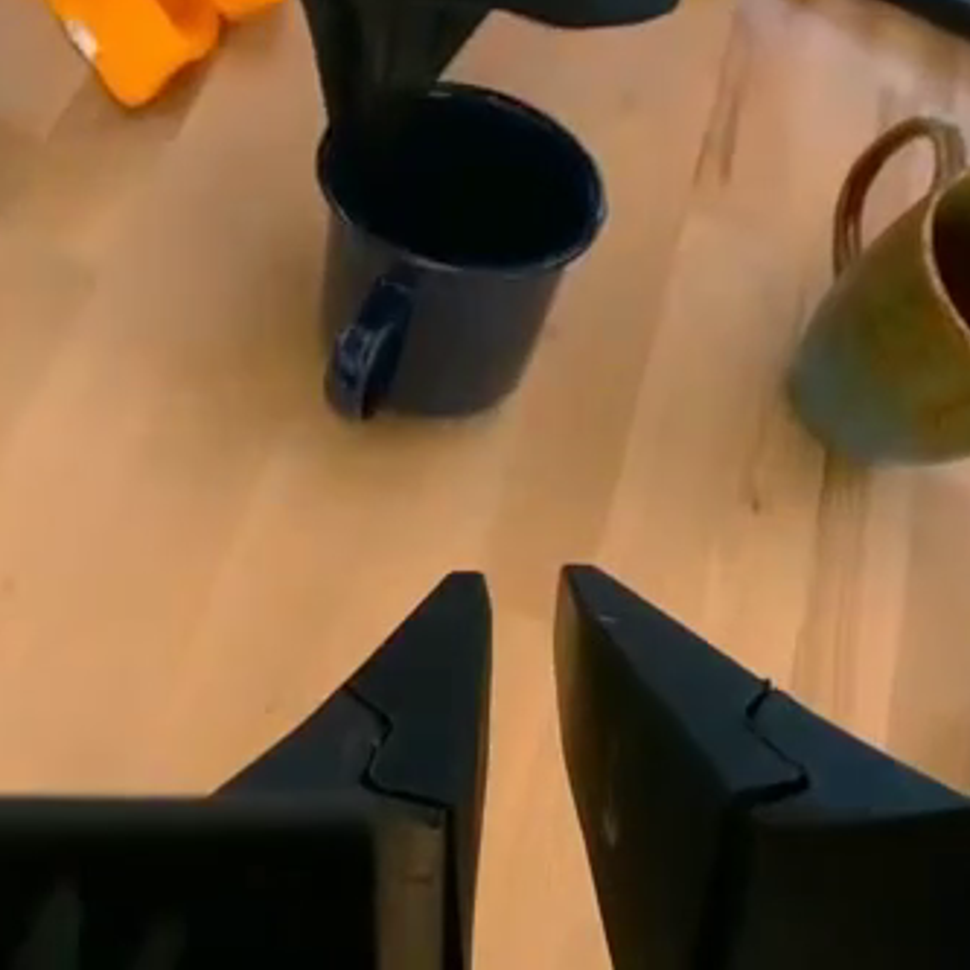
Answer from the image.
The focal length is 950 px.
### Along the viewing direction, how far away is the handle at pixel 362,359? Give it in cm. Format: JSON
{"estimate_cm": 32.9}

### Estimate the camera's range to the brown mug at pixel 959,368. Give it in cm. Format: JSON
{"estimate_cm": 33.7}

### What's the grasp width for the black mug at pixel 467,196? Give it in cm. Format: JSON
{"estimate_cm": 8.8}

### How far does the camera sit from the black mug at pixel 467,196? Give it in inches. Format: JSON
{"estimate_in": 13.9}

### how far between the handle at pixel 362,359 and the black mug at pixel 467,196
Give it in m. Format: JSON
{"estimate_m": 0.078}

